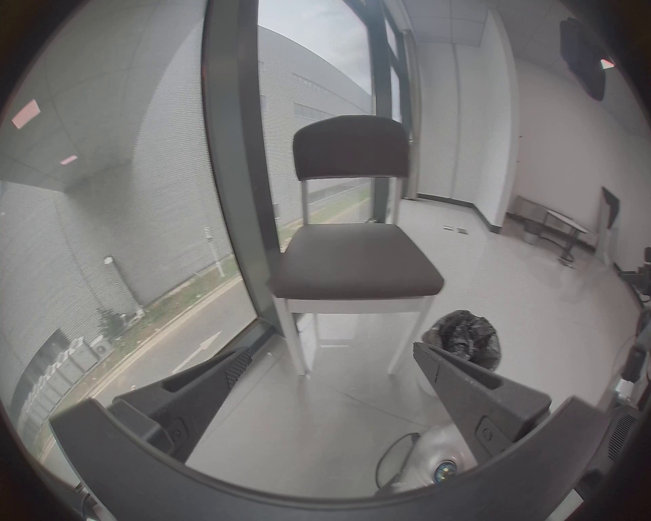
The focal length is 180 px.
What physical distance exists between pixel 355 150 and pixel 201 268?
24.30 inches

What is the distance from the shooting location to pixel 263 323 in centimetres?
71.0

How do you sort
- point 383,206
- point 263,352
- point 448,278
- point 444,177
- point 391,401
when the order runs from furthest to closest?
point 444,177 → point 383,206 → point 448,278 → point 263,352 → point 391,401

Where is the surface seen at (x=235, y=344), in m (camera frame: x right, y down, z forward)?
(-0.366, 0.344, 0.633)

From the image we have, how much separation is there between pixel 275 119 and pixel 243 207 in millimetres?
431

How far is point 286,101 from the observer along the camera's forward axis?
0.56 metres

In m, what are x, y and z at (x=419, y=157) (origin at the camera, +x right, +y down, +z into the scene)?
(1.535, -1.679, 2.404)

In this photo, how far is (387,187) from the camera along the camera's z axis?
62.79 inches

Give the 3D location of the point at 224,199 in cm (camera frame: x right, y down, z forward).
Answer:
(-29.5, -18.0, 45.8)

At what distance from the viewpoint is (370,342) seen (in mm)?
689

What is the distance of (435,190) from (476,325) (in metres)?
3.07

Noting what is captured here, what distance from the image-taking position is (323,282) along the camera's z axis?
342 millimetres

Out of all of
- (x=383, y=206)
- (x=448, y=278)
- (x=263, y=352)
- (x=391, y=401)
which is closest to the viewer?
(x=391, y=401)

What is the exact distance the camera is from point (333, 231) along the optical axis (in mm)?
561

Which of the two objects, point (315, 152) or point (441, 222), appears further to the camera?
point (441, 222)

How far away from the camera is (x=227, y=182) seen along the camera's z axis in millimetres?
415

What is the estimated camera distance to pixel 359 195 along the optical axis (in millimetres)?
1442

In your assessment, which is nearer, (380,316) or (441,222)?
(380,316)

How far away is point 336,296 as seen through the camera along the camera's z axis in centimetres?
33.1

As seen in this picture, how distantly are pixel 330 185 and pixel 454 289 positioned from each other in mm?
982

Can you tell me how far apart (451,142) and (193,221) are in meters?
3.53

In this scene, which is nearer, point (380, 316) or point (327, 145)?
point (327, 145)

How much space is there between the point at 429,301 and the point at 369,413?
0.43 meters
